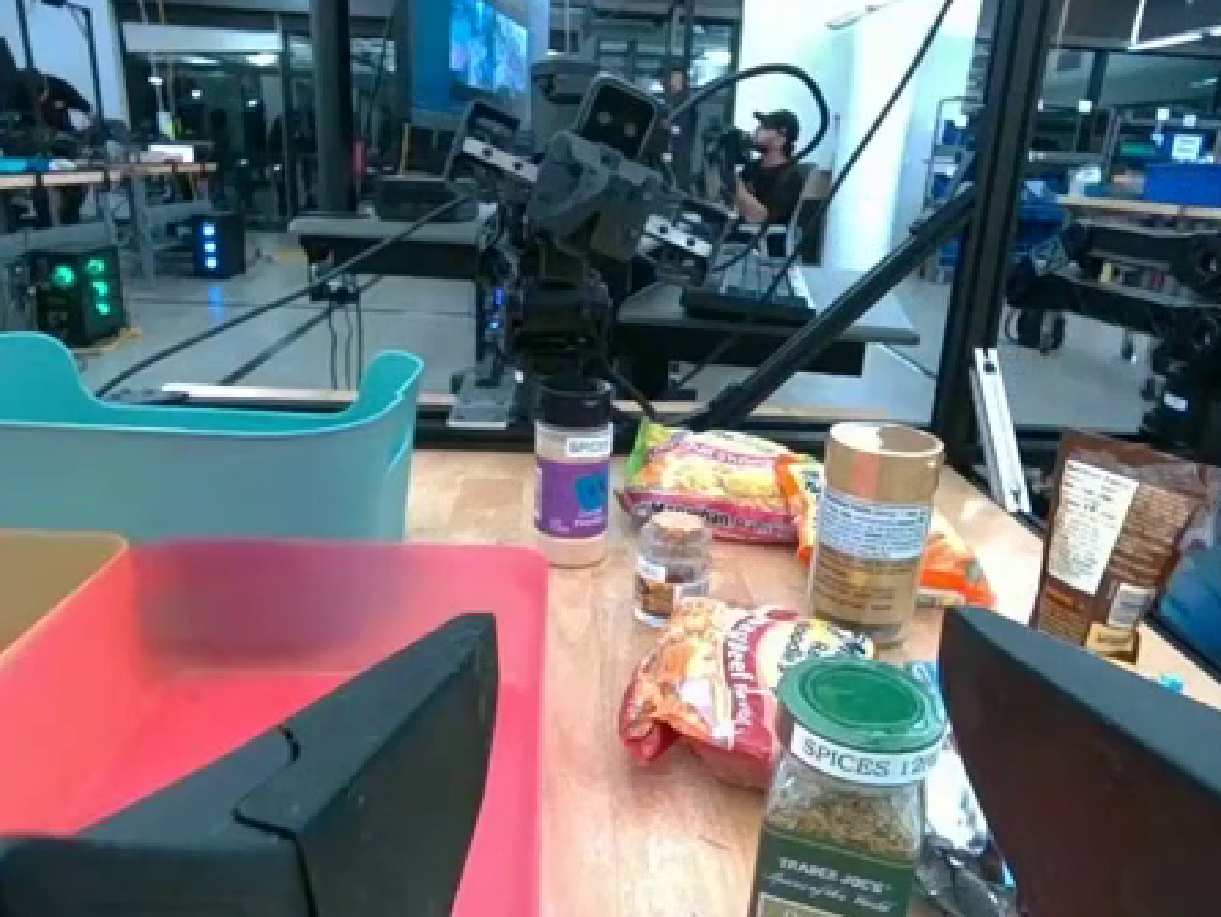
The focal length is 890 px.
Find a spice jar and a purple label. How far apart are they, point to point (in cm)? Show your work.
Spice jar: at (858, 721), depth ≈ 21.9 cm
Purple label: at (573, 483), depth ≈ 53.1 cm
Difference across the image ≈ 10.8 cm
Depth difference = 53.1 - 21.9 = 31.2 cm
Total distance = sqrt(difference across the image^2 + depth difference^2) = sqrt(10.8^2 + 31.2^2) = 33.0 cm
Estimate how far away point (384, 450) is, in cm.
44.2
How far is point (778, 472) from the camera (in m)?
0.604
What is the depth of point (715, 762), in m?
0.350
